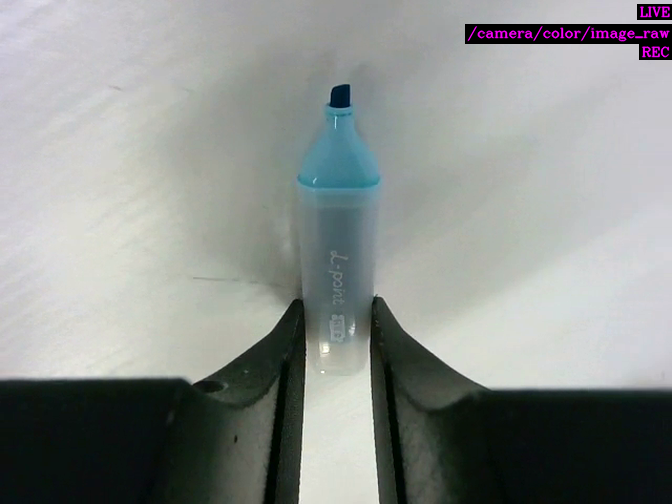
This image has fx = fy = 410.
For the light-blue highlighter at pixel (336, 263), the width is 2.3 centimetres.
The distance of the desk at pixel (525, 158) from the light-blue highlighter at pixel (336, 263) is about 7.5 centimetres.
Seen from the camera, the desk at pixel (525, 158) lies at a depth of 14.0 centimetres.
